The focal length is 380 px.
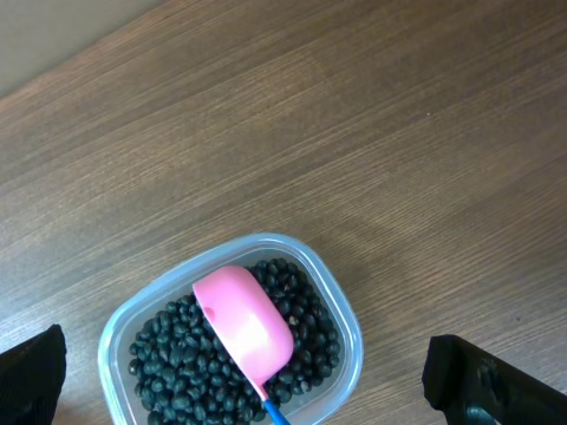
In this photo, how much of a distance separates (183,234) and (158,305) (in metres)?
0.086

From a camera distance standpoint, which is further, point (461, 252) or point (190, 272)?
point (461, 252)

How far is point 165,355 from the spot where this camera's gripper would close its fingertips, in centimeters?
17.4

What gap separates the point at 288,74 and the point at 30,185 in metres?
0.275

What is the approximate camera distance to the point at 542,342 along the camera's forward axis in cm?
28.0

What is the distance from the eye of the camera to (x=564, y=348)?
277mm

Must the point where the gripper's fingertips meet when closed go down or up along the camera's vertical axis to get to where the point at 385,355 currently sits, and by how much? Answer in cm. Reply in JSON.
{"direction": "down", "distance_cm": 7.1}

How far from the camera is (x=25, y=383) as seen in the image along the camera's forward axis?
0.073m

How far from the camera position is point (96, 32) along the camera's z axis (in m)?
0.391

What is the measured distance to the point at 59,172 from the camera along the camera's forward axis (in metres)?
0.358

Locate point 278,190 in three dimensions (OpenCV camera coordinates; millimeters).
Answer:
(-5, -19, 329)

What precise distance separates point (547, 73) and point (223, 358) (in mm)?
338

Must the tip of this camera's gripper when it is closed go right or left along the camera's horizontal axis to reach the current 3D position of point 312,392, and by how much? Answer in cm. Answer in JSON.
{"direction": "right", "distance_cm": 2.6}

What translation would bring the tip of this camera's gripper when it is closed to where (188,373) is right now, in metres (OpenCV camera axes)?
(-0.052, 0.068, 0.144)

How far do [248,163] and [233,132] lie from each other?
3.4 cm

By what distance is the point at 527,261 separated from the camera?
294mm

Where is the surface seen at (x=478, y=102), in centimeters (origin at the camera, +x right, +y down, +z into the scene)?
(16.1, -9.1, 32.9)

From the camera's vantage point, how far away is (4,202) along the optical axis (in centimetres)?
35.7

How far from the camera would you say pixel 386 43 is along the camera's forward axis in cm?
35.3

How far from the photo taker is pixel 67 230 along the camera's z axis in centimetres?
34.1

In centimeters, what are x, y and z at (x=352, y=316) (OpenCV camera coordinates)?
(4.0, 6.2, 23.0)

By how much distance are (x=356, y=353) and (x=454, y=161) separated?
7.15 inches

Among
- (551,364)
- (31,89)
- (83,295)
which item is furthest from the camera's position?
(31,89)

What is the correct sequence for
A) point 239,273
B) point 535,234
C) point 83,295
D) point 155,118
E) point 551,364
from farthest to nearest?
point 155,118
point 83,295
point 535,234
point 551,364
point 239,273

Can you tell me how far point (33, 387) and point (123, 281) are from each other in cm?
26.3

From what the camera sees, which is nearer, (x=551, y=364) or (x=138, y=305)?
(x=138, y=305)

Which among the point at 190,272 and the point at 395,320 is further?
the point at 395,320
